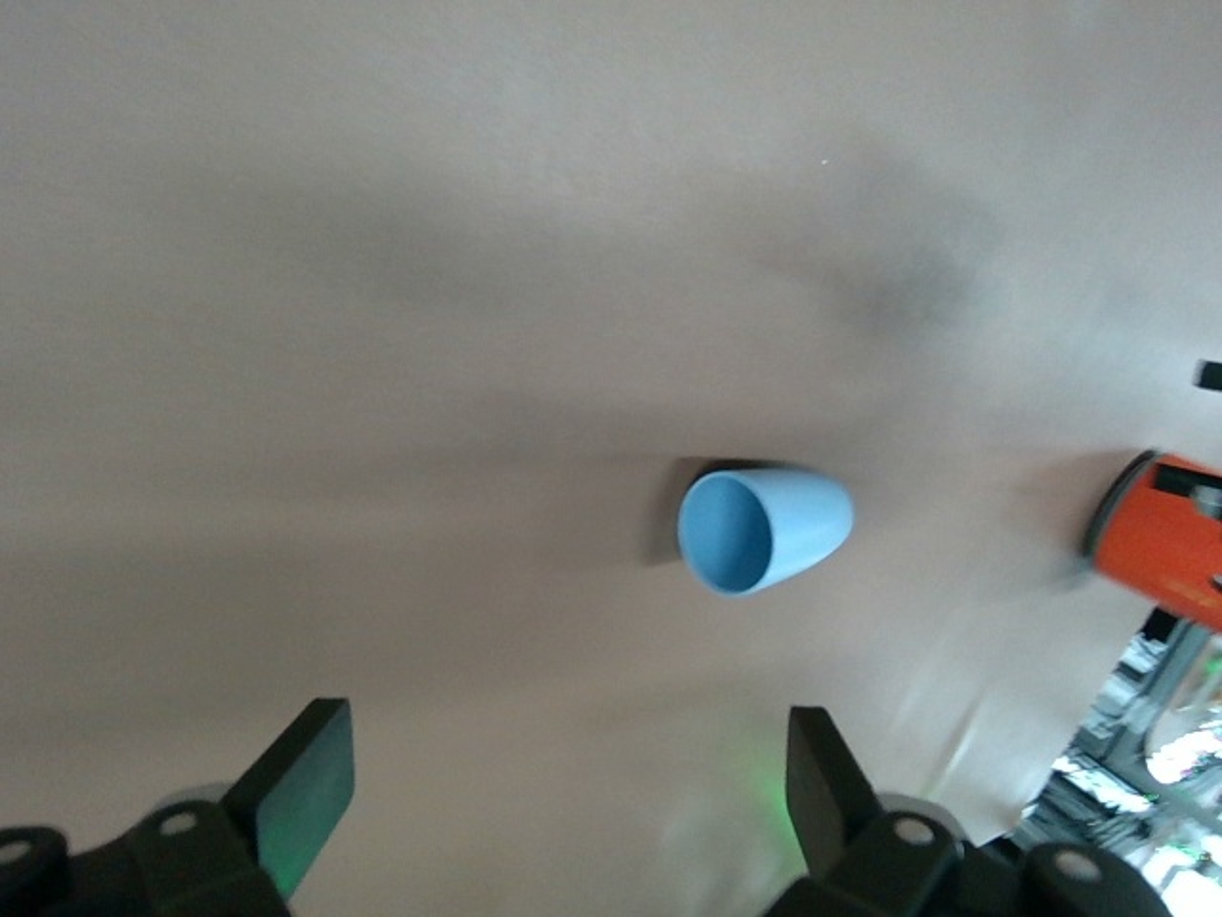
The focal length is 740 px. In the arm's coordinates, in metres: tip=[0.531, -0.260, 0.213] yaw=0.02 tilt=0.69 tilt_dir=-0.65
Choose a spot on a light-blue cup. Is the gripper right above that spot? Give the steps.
Light-blue cup: at (736, 524)
Spot straight below the gripper: (323, 418)
Offset right in the picture ≈ 0.238 m
Offset up in the picture ≈ -0.138 m
Picture right, in the arm's axes = (cos(yaw), sin(yaw)) = (cos(0.02), sin(0.02)) = (1.000, 0.020)
Picture up, in the arm's axes = (-sin(yaw), cos(yaw)) = (-0.020, 1.000)
Move = offset right × picture right + offset up × picture up = 0.238 × (1.000, 0.020) + (-0.138) × (-0.020, 1.000) = (0.241, -0.133) m
Goal = tip + move = (0.531, -0.260) + (0.241, -0.133) = (0.772, -0.393) m
Distance to move = √(0.241² + (-0.133)²) = 0.275 m
Lined up (within 0.02 m)? 0.275 ≥ 0.02, so no
